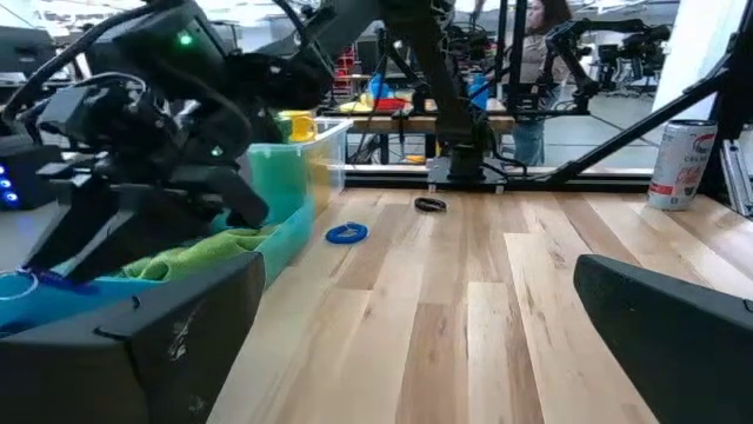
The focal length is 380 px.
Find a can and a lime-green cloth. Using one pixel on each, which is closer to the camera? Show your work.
Can: at (688, 137), depth: about 61.4 cm
Lime-green cloth: at (179, 260), depth: about 38.2 cm
Comparison: 38.2 < 61.4
Answer: lime-green cloth
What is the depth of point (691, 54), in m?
2.570
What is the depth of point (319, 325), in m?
0.390
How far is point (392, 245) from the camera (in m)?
0.555
